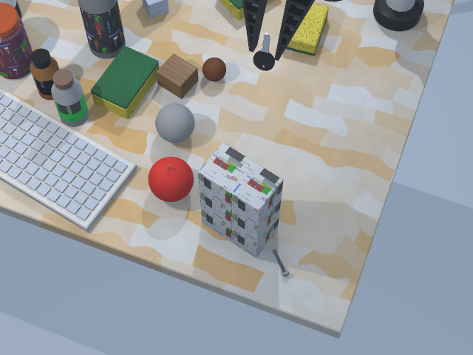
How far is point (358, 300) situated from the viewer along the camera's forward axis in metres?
1.88

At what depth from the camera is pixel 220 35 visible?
1.42m

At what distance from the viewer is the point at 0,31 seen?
1.26 metres

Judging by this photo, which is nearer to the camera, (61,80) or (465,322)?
(61,80)

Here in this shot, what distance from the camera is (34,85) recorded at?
1368 mm

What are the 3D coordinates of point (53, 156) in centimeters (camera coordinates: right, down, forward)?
(-28.6, -3.3, 128.5)

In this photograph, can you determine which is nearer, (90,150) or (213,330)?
(90,150)

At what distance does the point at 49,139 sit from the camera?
1.30 meters

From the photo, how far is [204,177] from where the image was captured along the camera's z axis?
110.7cm

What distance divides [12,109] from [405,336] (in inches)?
40.01

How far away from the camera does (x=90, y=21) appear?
130.9cm

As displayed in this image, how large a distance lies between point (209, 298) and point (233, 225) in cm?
73.7

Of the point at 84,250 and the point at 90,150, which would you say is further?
the point at 84,250

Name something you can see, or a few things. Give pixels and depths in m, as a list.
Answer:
- ball [174,123]: 1.267 m
- block [177,75]: 1.333 m

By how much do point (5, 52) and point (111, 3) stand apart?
0.612 feet

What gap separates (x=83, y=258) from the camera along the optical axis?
1.93 metres

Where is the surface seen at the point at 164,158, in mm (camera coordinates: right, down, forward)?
(-109, -28, 1239)

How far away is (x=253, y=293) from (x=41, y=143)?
0.41 m
